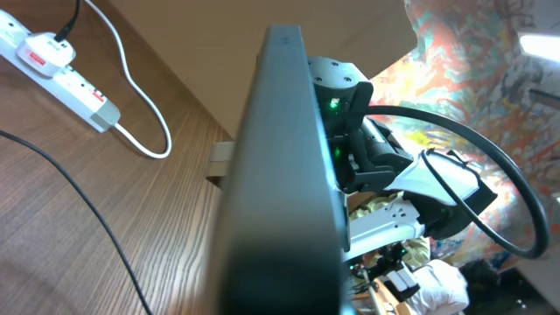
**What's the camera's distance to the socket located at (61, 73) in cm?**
41.4 cm

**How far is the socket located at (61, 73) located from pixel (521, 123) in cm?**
324.6 cm

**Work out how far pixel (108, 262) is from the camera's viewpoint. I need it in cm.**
34.9 cm

